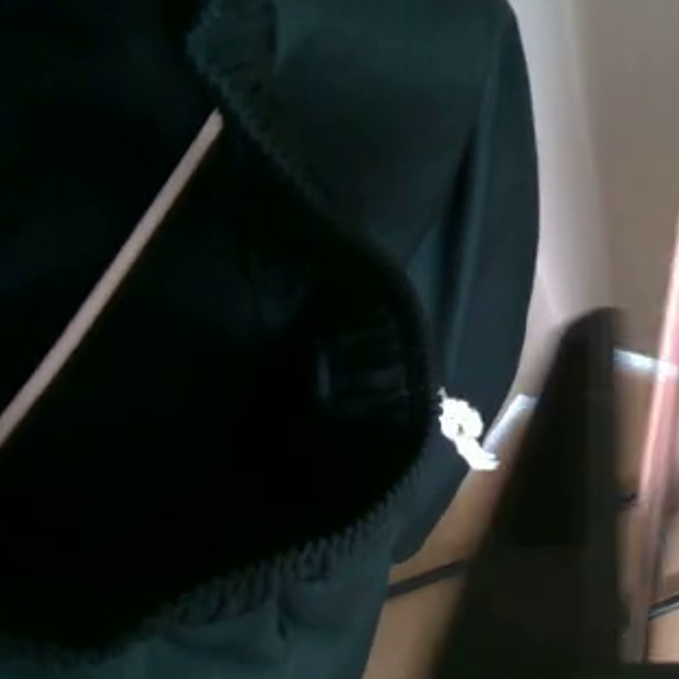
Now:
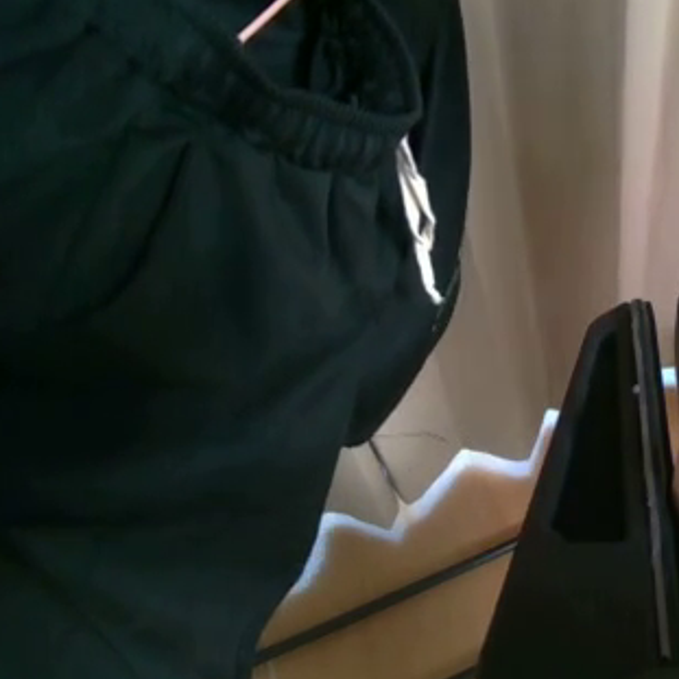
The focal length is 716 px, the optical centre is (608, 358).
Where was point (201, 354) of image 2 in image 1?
out of view
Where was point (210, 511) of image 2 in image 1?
out of view
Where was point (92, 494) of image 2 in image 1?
out of view
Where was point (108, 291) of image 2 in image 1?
out of view
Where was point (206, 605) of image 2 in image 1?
out of view
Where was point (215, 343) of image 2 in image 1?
out of view
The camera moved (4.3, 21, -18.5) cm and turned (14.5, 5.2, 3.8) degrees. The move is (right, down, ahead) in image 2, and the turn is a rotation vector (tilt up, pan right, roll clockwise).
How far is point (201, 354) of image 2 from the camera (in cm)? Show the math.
In image 1: out of view, so can't triangulate
Depth ≈ 34.4 cm
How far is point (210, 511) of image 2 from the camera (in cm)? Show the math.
In image 1: out of view, so can't triangulate
Depth ≈ 42.4 cm
